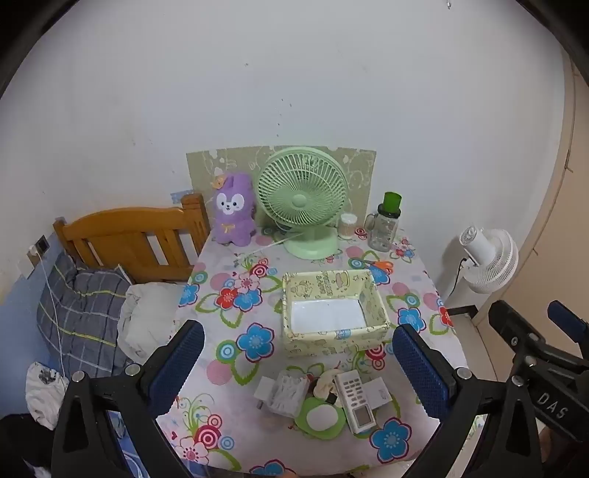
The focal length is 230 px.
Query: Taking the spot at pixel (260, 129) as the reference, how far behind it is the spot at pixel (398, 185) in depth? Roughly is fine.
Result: About 12 cm
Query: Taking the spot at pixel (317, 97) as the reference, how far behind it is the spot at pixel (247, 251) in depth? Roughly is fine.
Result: About 17 cm
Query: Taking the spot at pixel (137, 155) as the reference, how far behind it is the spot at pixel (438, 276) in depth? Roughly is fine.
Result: About 43 cm
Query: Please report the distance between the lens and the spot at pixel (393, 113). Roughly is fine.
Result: About 53 cm
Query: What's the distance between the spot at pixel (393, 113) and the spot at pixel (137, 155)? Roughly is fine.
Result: About 84 cm
